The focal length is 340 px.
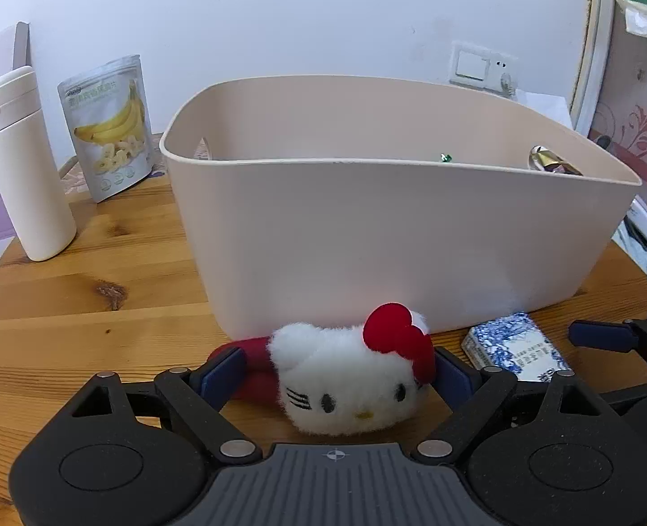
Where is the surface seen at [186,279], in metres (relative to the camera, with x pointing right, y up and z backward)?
(-0.099, -0.011, -0.229)

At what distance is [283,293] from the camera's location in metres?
0.139

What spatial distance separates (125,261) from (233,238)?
180 millimetres

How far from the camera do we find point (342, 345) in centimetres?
12.6

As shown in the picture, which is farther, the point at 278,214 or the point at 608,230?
the point at 608,230

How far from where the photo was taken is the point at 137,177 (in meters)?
0.343

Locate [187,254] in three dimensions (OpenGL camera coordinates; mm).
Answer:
(-107, 7, -250)

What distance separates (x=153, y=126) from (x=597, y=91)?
3.197 ft

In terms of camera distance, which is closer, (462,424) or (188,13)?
(462,424)

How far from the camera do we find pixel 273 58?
1.547ft

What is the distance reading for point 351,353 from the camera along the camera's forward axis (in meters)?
0.123

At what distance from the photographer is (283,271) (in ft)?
0.426

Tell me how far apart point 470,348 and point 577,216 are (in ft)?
0.312

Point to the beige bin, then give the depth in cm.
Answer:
(382, 229), 11.9 cm

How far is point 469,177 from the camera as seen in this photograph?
0.349 feet

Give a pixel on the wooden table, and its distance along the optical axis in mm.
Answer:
[91,291], 214 mm

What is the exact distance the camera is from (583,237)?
0.149 m

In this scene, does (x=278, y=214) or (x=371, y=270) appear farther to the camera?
(x=371, y=270)

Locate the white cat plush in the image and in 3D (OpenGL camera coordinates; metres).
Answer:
[353,383], at (0.011, -0.045, -0.120)

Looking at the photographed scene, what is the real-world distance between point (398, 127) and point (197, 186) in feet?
0.794
